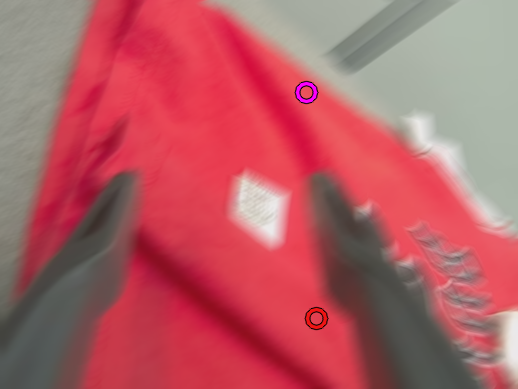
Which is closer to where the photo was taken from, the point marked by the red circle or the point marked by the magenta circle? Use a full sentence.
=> From the camera's viewpoint, the closer of the point marked by the red circle and the point marked by the magenta circle is the point marked by the red circle.
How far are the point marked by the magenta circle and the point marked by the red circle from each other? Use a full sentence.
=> Between the point marked by the magenta circle and the point marked by the red circle, the distance is 13.2 cm.
